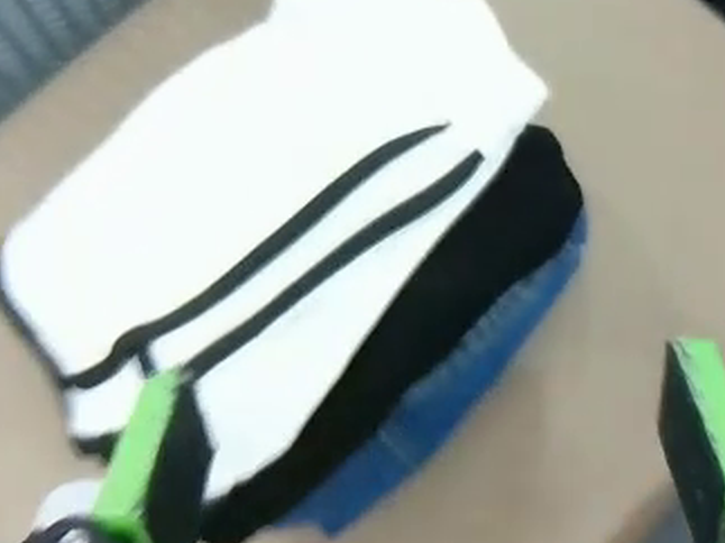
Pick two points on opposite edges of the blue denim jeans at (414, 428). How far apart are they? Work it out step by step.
True span ≈ 19.0 cm
Edges: (320, 526), (581, 256)
Apparent span = √((581 - 320)² + (526 - 256)²) = 376 px
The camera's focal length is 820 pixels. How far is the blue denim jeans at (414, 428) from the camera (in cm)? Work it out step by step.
Depth = focal length × true span / apparent span = 820 × 19.0 / 376 = 41.4 cm
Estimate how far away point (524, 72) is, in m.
0.36
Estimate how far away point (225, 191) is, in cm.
35.9
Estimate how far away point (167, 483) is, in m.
0.11
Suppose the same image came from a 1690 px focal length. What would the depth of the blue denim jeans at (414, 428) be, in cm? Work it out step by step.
Depth = focal length × true span / apparent span = 1690 × 19.0 / 376 = 85.4 cm
